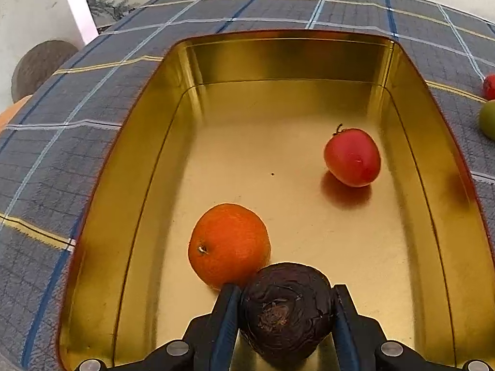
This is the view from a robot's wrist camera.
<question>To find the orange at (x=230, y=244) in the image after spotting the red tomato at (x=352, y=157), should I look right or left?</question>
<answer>left</answer>
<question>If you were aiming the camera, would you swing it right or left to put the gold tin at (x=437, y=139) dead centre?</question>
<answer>right</answer>
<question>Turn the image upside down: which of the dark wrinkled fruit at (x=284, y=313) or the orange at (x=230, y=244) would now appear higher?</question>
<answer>the dark wrinkled fruit</answer>
